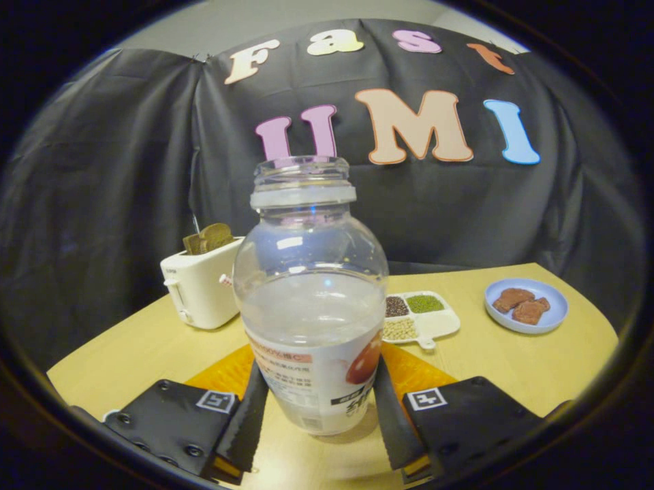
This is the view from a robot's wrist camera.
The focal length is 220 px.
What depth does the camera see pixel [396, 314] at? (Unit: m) 0.365 m
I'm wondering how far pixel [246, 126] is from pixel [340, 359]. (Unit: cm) 91.9 cm
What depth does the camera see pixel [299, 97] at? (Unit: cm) 62.9 cm
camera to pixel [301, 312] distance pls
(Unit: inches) 2.9 in
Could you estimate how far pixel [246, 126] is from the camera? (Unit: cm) 71.2 cm
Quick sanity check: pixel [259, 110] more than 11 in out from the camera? yes
